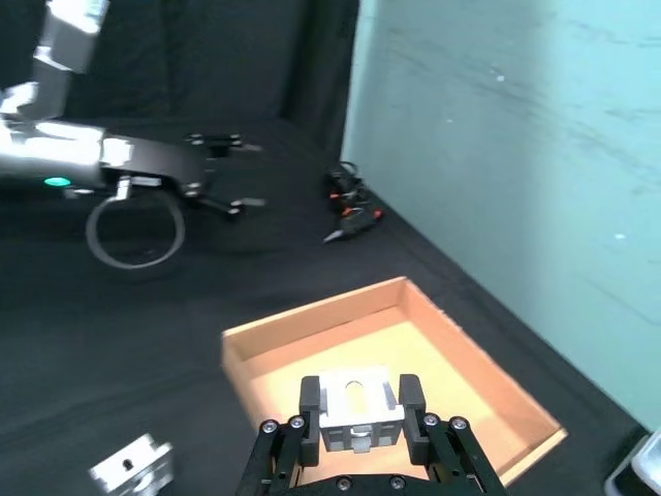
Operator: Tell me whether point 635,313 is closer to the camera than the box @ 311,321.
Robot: no
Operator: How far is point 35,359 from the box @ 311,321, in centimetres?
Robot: approx. 23.0 centimetres
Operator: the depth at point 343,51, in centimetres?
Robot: approx. 99.2 centimetres
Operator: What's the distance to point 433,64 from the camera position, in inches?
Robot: approx. 34.6 inches
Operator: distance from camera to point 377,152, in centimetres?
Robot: approx. 110.2 centimetres
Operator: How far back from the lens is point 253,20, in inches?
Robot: approx. 32.7 inches
